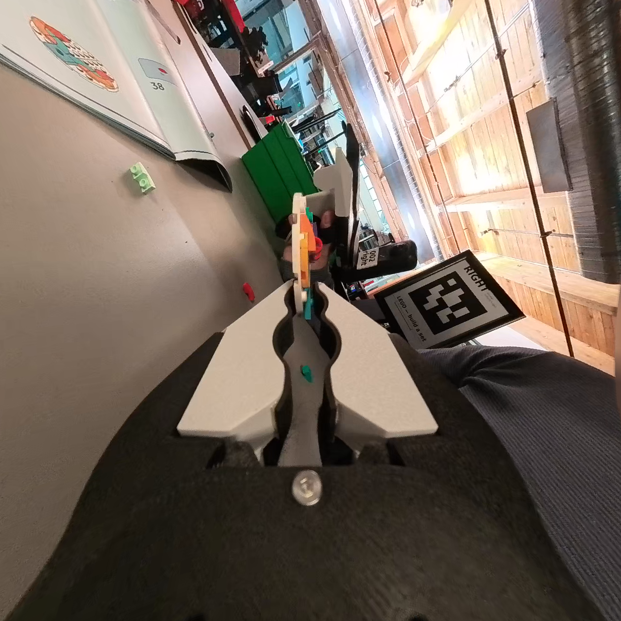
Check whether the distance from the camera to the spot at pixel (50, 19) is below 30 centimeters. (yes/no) yes
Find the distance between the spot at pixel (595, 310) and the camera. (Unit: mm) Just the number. 3236
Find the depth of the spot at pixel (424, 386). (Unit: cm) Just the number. 7.5
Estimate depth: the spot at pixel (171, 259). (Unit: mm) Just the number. 162
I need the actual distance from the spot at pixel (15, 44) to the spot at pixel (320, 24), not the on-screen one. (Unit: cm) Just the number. 723.4
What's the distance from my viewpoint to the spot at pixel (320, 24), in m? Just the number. 4.983
